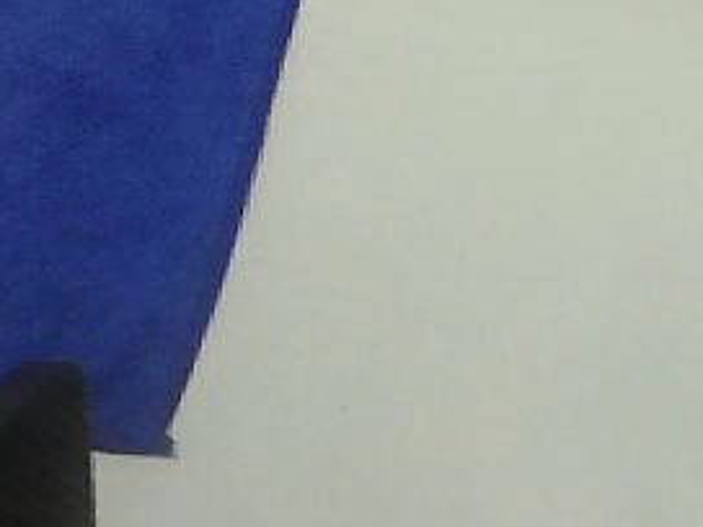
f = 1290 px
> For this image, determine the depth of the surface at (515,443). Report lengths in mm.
It's 371 mm away.
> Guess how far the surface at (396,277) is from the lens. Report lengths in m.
That's 0.402 m.
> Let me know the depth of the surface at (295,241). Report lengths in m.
That's 0.411 m.
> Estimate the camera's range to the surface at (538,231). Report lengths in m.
The camera is 0.406 m from the surface at (538,231).
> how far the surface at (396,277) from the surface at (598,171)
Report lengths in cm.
Estimated: 7.5 cm.
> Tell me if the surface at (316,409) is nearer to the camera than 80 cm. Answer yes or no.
Yes
